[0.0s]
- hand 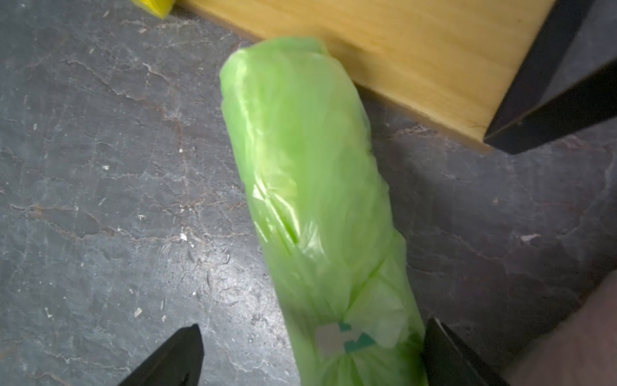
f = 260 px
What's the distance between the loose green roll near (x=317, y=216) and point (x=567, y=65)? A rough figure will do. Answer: About 126 mm
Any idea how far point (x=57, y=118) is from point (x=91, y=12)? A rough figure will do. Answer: About 72 mm
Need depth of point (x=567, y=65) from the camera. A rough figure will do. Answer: About 113 mm
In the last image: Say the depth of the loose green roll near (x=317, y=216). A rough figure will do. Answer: About 86 mm
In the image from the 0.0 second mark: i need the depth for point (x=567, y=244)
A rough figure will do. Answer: About 111 mm
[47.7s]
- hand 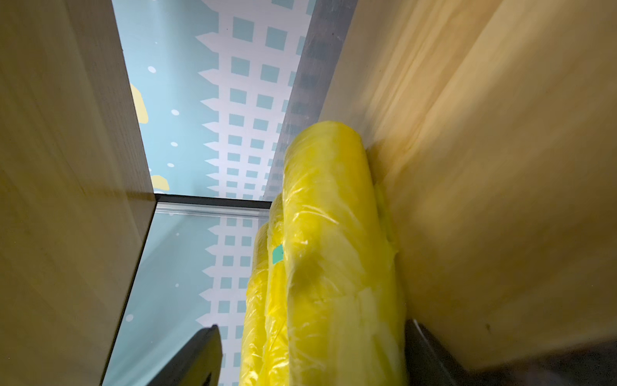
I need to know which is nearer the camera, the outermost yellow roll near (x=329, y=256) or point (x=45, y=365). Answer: The outermost yellow roll near (x=329, y=256)
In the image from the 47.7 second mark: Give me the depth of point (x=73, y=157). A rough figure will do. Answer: About 147 mm
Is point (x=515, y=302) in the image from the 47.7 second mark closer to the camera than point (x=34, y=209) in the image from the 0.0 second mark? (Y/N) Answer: Y
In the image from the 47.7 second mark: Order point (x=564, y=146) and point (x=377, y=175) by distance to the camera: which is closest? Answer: Point (x=564, y=146)
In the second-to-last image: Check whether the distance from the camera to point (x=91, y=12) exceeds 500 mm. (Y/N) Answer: N
